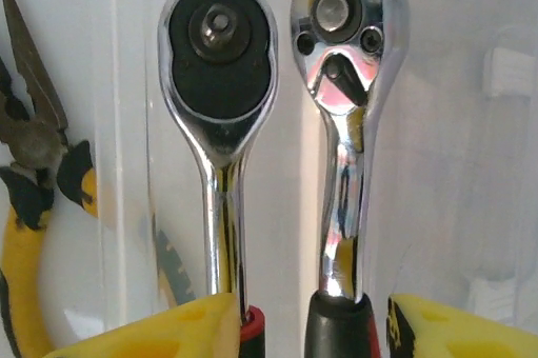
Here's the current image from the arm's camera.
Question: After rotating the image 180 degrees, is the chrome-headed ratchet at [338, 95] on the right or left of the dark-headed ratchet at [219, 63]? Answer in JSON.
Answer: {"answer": "left"}

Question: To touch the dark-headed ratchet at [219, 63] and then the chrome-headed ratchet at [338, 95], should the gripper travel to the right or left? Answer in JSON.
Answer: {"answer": "right"}

